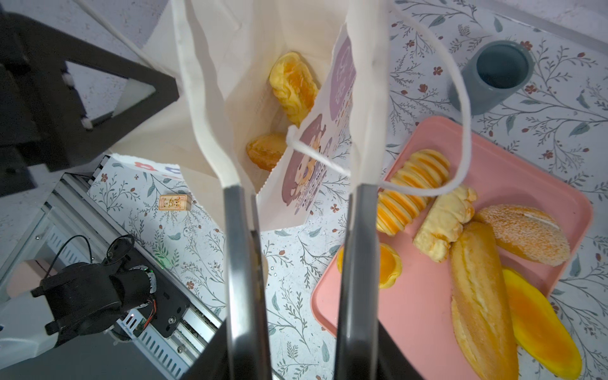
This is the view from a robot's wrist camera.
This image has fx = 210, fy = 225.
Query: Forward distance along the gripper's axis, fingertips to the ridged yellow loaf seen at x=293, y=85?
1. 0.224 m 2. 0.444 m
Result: 1
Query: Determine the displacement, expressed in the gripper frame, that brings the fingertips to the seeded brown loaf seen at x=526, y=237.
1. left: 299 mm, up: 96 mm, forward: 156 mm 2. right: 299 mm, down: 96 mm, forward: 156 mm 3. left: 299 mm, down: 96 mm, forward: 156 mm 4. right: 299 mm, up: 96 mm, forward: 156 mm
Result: 2
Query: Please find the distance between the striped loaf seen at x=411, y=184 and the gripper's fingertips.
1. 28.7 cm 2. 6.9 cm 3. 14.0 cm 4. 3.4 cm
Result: 1
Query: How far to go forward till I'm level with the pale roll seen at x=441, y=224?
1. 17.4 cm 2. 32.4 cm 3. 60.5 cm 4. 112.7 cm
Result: 1
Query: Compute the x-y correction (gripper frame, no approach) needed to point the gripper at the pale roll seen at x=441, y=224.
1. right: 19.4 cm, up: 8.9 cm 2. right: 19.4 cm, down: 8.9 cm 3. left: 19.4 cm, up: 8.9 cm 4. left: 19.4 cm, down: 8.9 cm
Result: 2
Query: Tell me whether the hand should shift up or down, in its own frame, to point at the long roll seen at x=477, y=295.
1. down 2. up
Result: 1
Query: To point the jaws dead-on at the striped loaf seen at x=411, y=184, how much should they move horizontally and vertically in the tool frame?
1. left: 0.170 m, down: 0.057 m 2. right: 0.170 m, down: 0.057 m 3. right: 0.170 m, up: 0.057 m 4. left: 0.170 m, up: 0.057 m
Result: 2
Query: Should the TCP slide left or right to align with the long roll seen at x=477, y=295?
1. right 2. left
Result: 1
